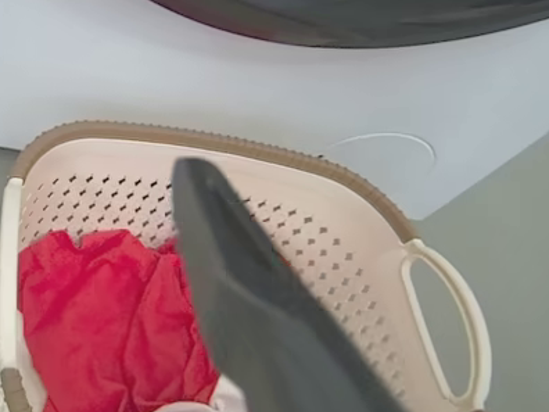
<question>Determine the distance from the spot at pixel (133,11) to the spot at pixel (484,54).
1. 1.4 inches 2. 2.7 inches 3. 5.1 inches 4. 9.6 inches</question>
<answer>4</answer>
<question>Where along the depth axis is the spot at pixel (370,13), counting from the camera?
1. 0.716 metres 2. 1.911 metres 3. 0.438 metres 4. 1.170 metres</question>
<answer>3</answer>
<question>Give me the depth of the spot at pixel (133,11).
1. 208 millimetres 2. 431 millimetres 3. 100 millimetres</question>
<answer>2</answer>
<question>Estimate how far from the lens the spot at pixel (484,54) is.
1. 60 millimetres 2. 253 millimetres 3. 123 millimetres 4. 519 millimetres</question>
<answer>4</answer>
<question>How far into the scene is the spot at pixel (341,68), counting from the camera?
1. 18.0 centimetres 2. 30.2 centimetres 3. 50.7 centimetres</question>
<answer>3</answer>
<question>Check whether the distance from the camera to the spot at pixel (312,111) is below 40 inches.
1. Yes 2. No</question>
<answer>1</answer>
